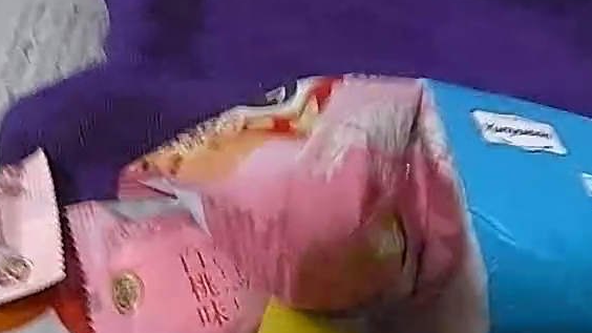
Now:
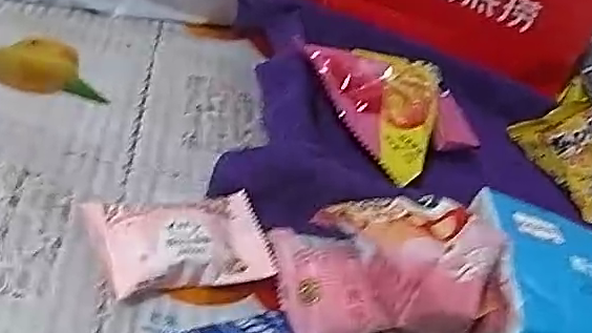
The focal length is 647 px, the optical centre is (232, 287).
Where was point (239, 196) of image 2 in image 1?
[37, 160]
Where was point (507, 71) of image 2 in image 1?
out of view
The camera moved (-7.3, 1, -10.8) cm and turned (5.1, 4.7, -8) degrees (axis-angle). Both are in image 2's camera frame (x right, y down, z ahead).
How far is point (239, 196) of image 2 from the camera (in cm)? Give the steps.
In image 1: (37, 160)
Lens distortion: too large to triangulate
Estimated depth ≈ 29.3 cm
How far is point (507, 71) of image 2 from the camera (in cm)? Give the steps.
In image 1: out of view, so can't triangulate
Estimated depth ≈ 46.6 cm
